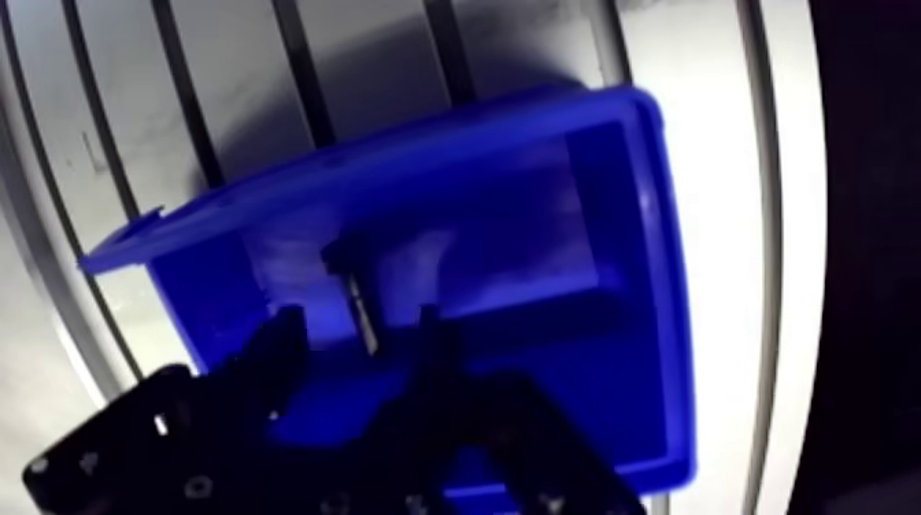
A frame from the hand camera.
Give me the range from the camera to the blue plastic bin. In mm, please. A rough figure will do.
175 mm.
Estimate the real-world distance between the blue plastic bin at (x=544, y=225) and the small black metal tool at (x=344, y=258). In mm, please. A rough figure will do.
69 mm.
